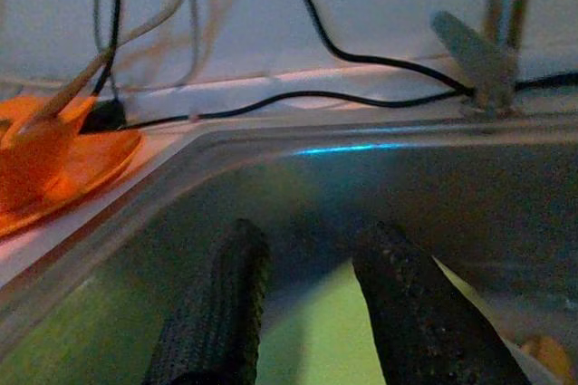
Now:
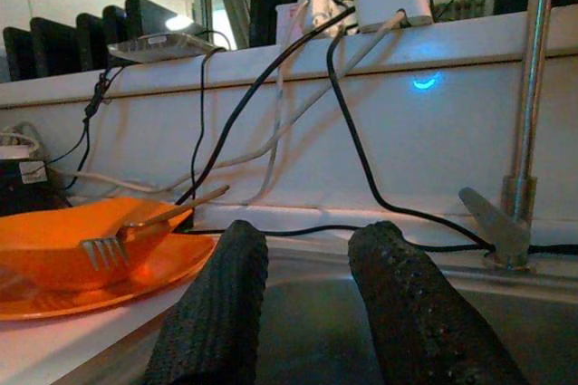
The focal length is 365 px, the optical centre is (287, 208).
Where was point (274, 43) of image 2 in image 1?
out of view
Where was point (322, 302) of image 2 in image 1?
[280, 185]
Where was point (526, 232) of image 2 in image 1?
[513, 64]
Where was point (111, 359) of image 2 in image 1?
[12, 297]
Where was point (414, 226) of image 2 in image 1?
[380, 79]
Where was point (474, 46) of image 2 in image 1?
out of view
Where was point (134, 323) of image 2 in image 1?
[47, 248]
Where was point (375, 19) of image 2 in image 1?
out of view
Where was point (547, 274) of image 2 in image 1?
[535, 113]
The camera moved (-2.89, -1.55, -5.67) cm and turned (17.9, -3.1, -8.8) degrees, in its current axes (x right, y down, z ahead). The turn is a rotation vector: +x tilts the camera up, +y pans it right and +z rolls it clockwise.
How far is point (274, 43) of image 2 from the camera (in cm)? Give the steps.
Same point in image 1: out of view, so can't triangulate
Estimated depth ≈ 48.8 cm
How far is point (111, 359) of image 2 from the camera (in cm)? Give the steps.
Same point in image 1: (12, 297)
Lens distortion: small
Corrected for the turn = (12, 297) rotated by (-17.9, 3.1, 8.8) degrees = (-7, 377)
Disparity in x = -7 - 111 = -118 px
Pixels from centre = -7 - 287 = -294 px
Depth = (focal length * move right - pixels from centre * move ahead) / disparity = (365 * (-2.89) - (-294) * (-5.67)) / (-118) = (-1054.85 - 1666.98) / (-118) = -2721.83 / (-118) = 23.1 cm
